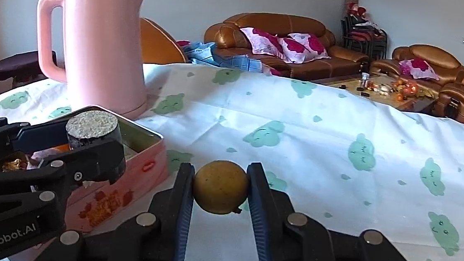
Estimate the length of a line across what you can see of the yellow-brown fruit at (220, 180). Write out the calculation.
Actual span ≈ 2.4 cm
Edges: (220, 160), (220, 214)
Apparent span = 214 - 160 = 54 px
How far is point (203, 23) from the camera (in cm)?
276.9
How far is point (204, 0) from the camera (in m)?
2.676
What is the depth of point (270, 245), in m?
0.069
